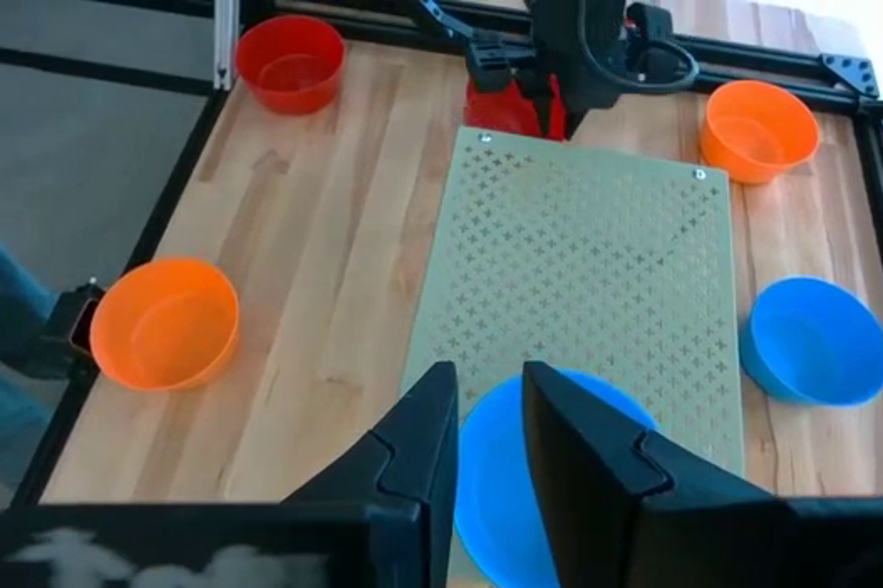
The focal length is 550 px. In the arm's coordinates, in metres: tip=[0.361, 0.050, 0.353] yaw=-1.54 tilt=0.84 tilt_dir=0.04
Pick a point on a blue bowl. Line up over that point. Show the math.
Blue bowl: pixel (498, 516)
Where the gripper would land: (473, 507)
Gap right in the picture ≈ 0.013 m
Gap up in the picture ≈ -0.003 m
Picture right, in the arm's axes = (cos(yaw), sin(yaw)) = (cos(-1.54), sin(-1.54)) = (0.031, -1.000)
Picture up, in the arm's axes = (-sin(yaw), cos(yaw)) = (1.000, 0.031)
Move = gap right × picture right + gap up × picture up = 0.013 × (0.031, -1.000) + (-0.003) × (1.000, 0.031) = (-0.003, -0.013) m
New position = tip + move = (0.361, 0.050) + (-0.003, -0.013) = (0.358, 0.037) m
Length of the move = √((-0.003)² + (-0.013)²) = 0.013 m
Already lined up (within 0.02 m)? 0.013 < 0.02, so yes
